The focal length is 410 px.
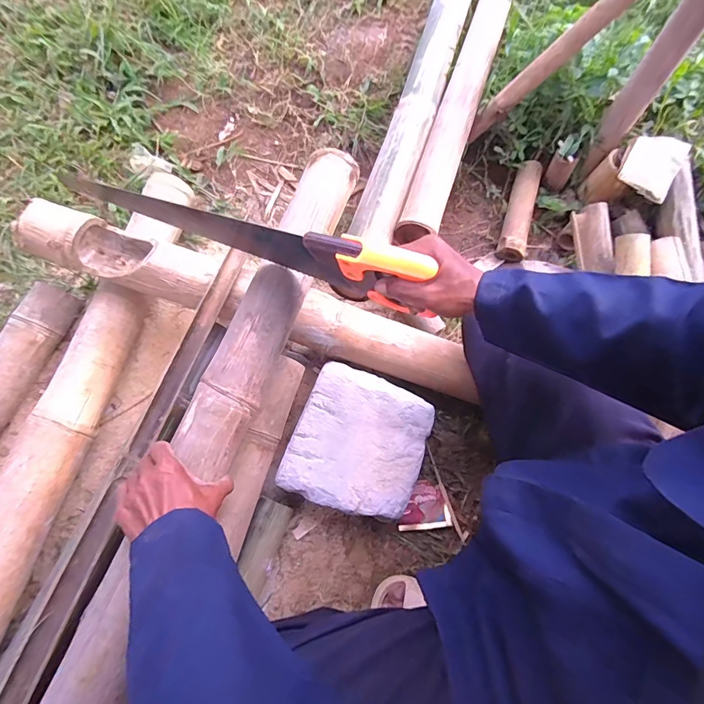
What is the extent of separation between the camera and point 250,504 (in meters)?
0.561

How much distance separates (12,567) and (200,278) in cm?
44.4

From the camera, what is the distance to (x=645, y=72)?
697mm

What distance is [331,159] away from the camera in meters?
0.602

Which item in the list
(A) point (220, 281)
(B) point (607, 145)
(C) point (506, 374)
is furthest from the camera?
(B) point (607, 145)

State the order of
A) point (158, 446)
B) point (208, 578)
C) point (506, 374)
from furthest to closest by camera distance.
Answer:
point (506, 374)
point (158, 446)
point (208, 578)

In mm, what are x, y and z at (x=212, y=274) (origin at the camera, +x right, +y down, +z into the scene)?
(-216, -120, 640)

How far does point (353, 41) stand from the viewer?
0.965 meters

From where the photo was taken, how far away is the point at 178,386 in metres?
0.589

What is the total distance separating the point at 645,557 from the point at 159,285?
0.646 metres

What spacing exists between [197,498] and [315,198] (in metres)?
0.422

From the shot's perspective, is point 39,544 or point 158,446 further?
point 39,544

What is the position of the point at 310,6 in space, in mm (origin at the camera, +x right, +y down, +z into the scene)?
(-100, -832, 994)

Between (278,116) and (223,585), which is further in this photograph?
(278,116)

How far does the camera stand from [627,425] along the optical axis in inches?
19.12

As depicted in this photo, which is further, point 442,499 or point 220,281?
point 442,499

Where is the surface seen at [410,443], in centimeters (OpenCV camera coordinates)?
(8.8, 13.8, 62.7)

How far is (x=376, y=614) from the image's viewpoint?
440mm

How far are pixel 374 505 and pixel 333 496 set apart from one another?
0.060 metres

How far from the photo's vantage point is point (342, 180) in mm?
611

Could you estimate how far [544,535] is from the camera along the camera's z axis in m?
0.313

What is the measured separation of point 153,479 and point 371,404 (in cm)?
31.7

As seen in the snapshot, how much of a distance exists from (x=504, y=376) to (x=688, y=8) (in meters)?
0.595
